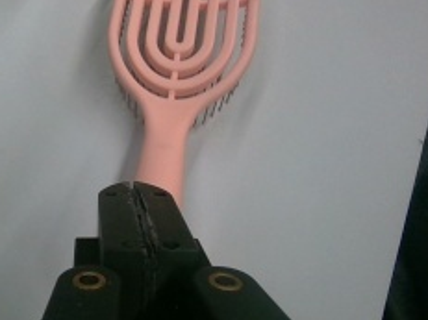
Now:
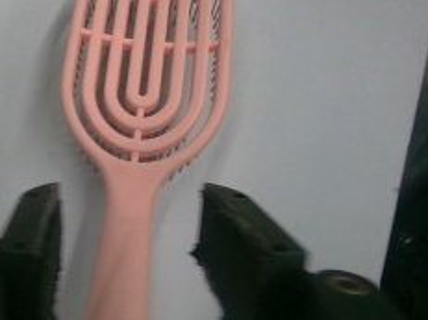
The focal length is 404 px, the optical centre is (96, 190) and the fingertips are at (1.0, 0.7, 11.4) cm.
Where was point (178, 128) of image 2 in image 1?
[211, 68]
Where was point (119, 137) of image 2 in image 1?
[158, 78]
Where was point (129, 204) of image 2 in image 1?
[165, 133]
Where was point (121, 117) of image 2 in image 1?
[160, 60]
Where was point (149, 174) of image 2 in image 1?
[184, 109]
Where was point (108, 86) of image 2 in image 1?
[149, 35]
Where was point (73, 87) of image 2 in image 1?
[119, 36]
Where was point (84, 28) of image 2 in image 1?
out of view
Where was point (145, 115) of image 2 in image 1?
[181, 59]
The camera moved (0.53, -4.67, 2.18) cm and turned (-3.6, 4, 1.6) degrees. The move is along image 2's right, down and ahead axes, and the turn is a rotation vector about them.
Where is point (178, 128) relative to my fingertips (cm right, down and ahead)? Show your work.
Match in image 1: (211, 68)
Lens distortion: small
Corrected for the turn = (211, 68) rotated by (3.6, -4, -1.6) degrees = (179, 39)
Disparity in y = 39 - 128 = -89 px
Pixels from centre = 39 - 190 = -151 px
Depth = (focal length · move down - pixels from centre · move ahead) / disparity = (404 · (-4.67) - (-151) · 2.18) / (-89) = (-1886.68 - (-329.18)) / (-89) = -1557.5 / (-89) = 17.5 cm
Right of the camera = (x - centre x) · depth / focal length = (178 - 96) · 17.5 / 404 = 3.6 cm
Down from the camera = (y - centre y) · depth / focal length = (128 - 190) · 17.5 / 404 = -2.7 cm
Offset = (right, down, depth) - fingertips = (3.6, -2.7, 17.5) - (1.0, 0.7, 11.4) = (2.6, -3.4, 6.1) cm
Between the fingers? no
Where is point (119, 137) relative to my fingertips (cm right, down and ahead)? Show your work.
Match in image 1: (158, 78)
Lens distortion: small
Corrected for the turn = (158, 78) rotated by (3.6, -4, -1.6) degrees = (127, 50)
Disparity in y = 50 - 137 = -87 px
Pixels from centre = 50 - 190 = -140 px
Depth = (focal length · move down - pixels from centre · move ahead) / disparity = (404 · (-4.67) - (-140) · 2.18) / (-87) = (-1886.68 - (-305.2)) / (-87) = -1581.48 / (-87) = 18.2 cm
Right of the camera = (x - centre x) · depth / focal length = (119 - 96) · 18.2 / 404 = 1.0 cm
Down from the camera = (y - centre y) · depth / focal length = (137 - 190) · 18.2 / 404 = -2.4 cm
Offset = (right, down, depth) - fingertips = (1.0, -2.4, 18.2) - (1.0, 0.7, 11.4) = (0.0, -3.1, 6.8) cm
Between the fingers? no
